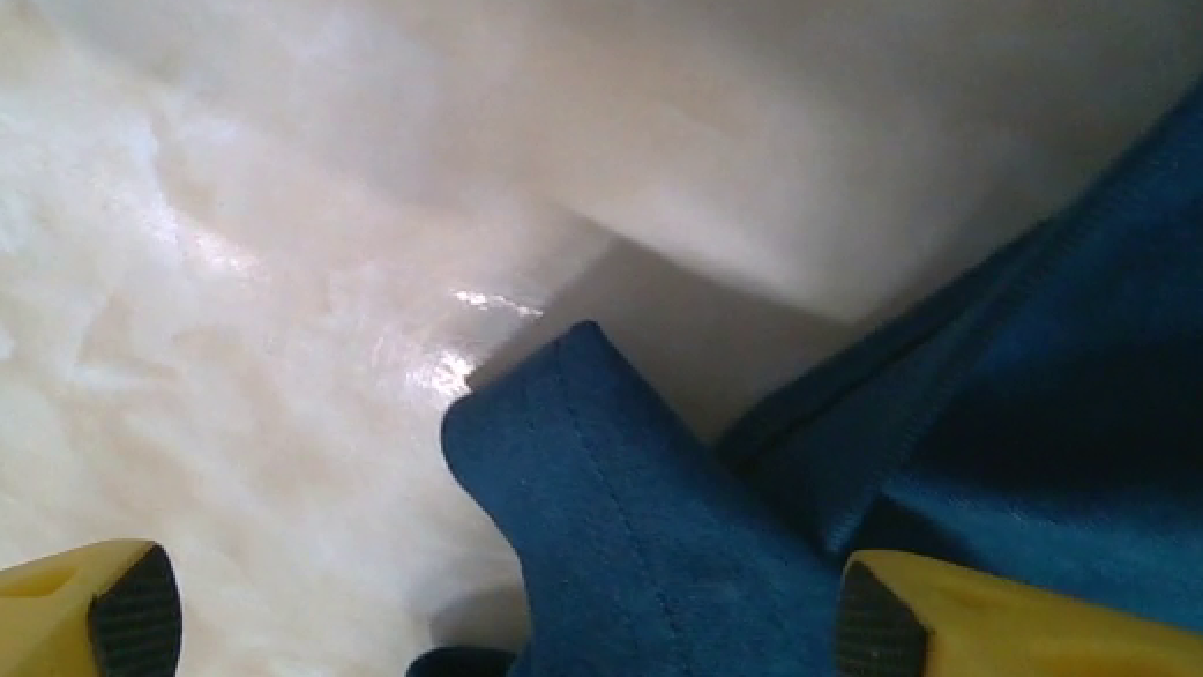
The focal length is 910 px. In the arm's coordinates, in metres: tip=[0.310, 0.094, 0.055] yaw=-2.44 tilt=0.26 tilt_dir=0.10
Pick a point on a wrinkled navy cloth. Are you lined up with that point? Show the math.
Wrinkled navy cloth: pixel (1044, 430)
Going straight down, the gripper lands at: (550, 455)
Error right in the image ≈ 0.061 m
Error up in the image ≈ 0.007 m
Image right, in the arm's axes = (cos(yaw), sin(yaw)) = (cos(-2.44), sin(-2.44)) = (-0.764, -0.645)
Image up, in the arm's axes = (-sin(yaw), cos(yaw)) = (0.645, -0.764)
Move = error right × image right + error up × image up = 0.061 × (-0.764, -0.645) + 0.007 × (0.645, -0.764) = (-0.042, -0.045) m
Goal = tip + move = (0.310, 0.094) + (-0.042, -0.045) = (0.268, 0.049) m
Length of the move = √((-0.042)² + (-0.045)²) = 0.062 m
Lined up (within 0.02 m)? 0.062 ≥ 0.02, so no
